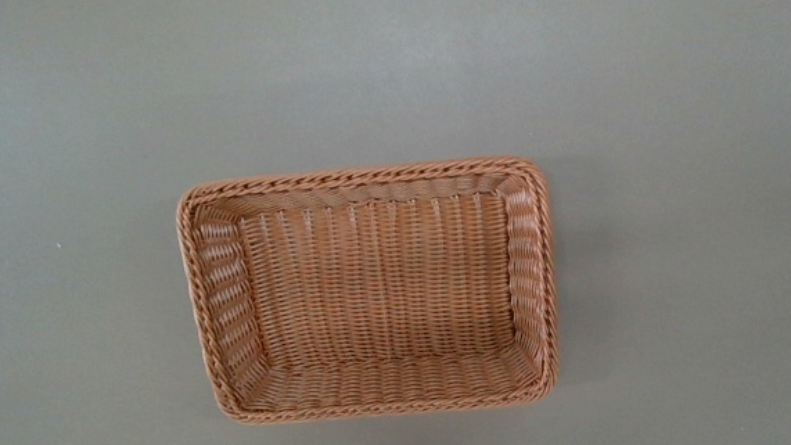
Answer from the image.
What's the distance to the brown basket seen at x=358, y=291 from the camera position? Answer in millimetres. around 565 millimetres
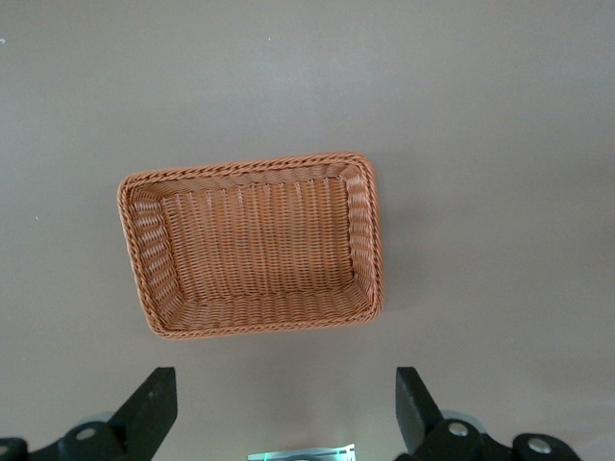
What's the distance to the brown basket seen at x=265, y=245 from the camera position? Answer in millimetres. around 565 millimetres
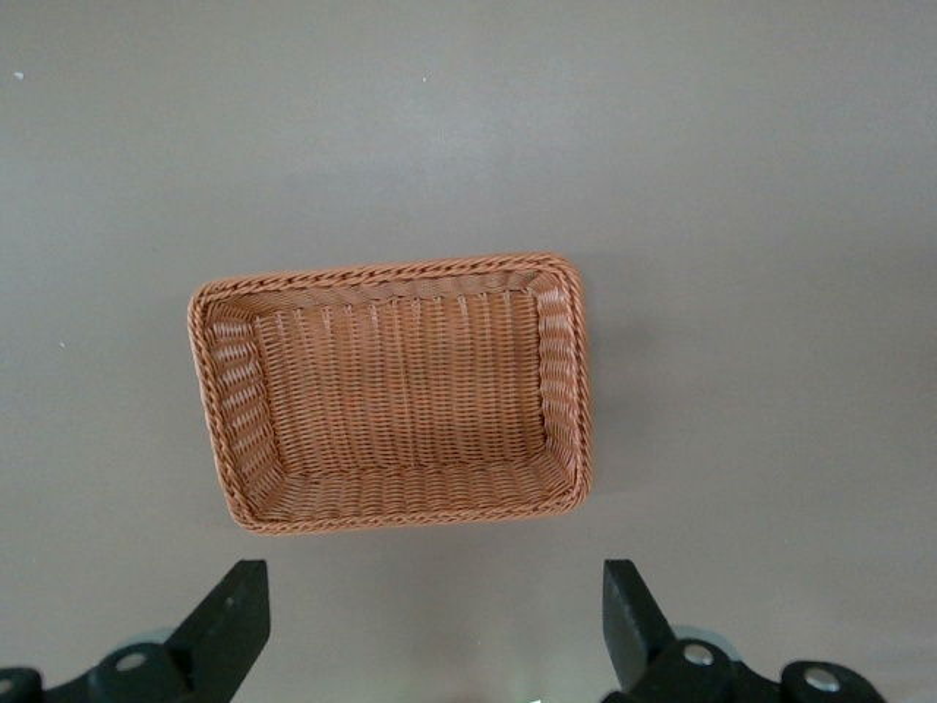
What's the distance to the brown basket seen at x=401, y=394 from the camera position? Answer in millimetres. around 563 millimetres
